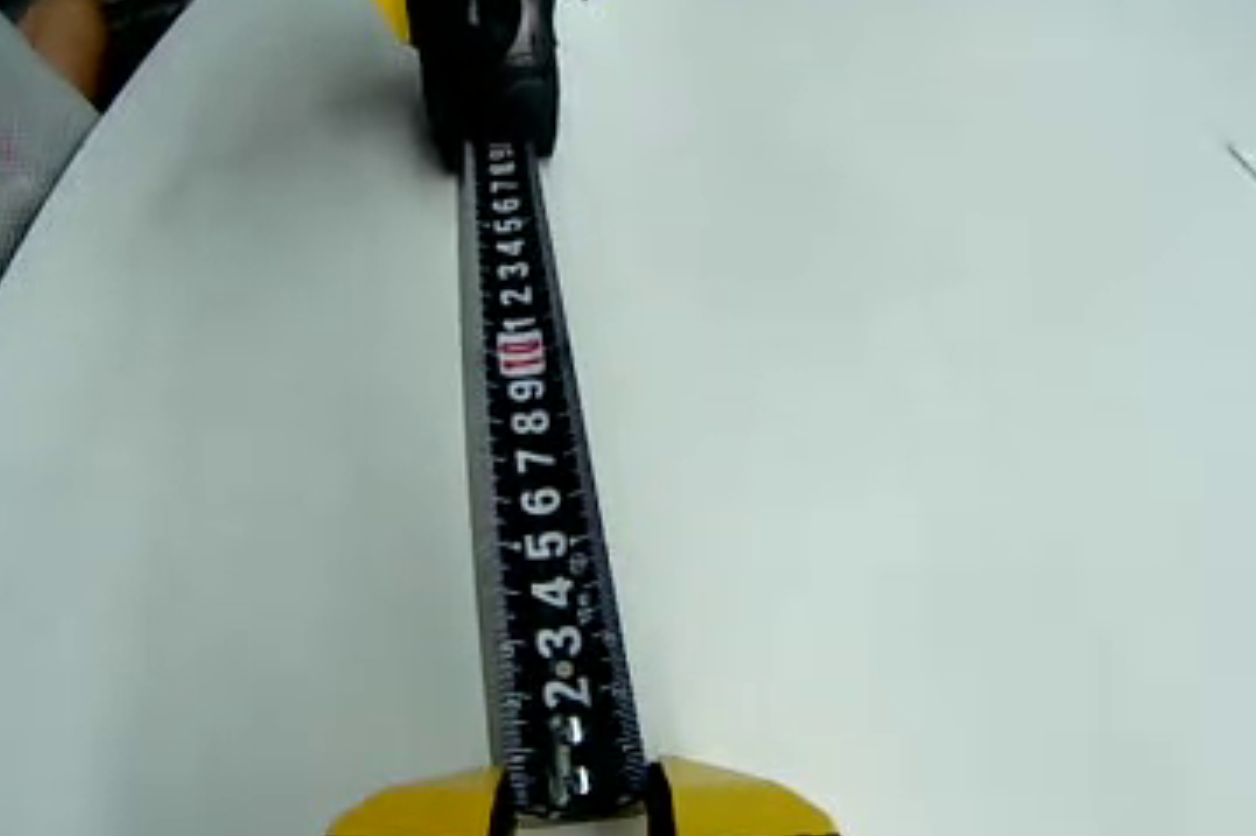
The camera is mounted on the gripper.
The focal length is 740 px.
(1) From this photo, how wide is the tape measure at [558, 683]? [cm] Return JSON.
Solution: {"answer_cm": 2.3}
